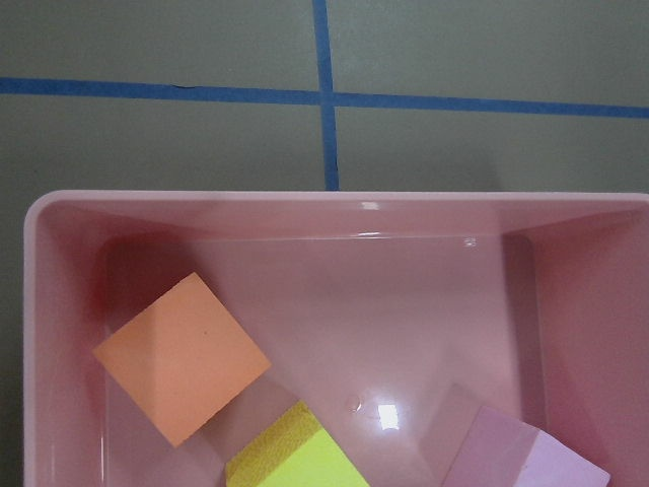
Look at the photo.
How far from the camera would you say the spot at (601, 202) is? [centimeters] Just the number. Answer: 26.4
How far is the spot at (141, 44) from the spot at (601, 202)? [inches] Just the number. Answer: 11.7
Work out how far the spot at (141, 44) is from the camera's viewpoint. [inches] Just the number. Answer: 12.0
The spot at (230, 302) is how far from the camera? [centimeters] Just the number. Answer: 30.2
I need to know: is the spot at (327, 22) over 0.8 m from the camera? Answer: No.
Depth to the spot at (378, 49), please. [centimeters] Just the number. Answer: 34.5
